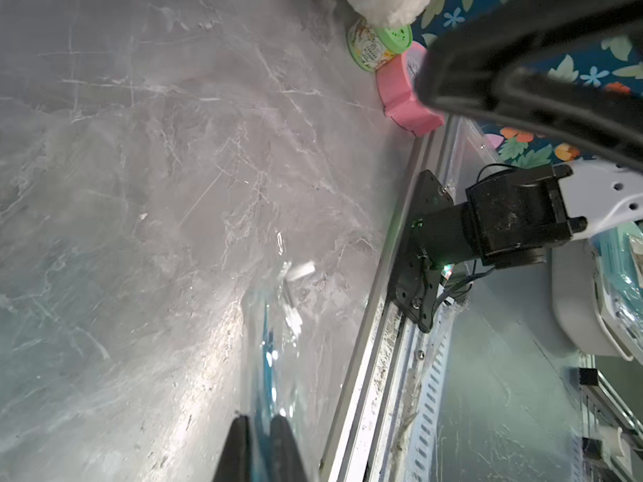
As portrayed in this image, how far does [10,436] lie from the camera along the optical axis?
0.168 meters

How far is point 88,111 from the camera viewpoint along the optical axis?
228 mm

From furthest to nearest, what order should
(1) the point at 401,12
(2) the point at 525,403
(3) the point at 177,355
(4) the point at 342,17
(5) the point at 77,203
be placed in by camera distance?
(2) the point at 525,403 > (4) the point at 342,17 > (1) the point at 401,12 > (3) the point at 177,355 > (5) the point at 77,203

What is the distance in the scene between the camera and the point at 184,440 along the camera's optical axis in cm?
23.1

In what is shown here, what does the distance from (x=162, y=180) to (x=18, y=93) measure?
10.3 centimetres

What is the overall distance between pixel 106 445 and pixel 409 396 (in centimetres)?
29.4

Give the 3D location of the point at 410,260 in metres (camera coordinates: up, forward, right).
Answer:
(-0.020, 0.433, 0.098)

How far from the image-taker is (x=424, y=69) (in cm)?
7.6

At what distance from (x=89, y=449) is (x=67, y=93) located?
0.716 ft

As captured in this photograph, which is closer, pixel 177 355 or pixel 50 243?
pixel 50 243

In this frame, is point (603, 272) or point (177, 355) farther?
point (603, 272)

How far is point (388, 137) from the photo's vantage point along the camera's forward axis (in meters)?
0.487

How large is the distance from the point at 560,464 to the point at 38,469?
677mm

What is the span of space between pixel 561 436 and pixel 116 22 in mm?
770

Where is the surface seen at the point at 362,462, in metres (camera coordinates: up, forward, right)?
(-0.185, 0.330, 0.034)

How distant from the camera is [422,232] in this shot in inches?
17.22

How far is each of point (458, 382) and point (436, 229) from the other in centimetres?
17.8

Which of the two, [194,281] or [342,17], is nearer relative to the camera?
[194,281]

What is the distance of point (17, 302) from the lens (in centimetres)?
18.1

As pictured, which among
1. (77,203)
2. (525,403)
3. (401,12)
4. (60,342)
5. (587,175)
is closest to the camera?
(60,342)

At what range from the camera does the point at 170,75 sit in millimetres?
280

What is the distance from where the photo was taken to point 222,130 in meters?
0.305

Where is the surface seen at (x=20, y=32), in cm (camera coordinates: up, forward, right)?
(13.2, 20.8, -20.3)
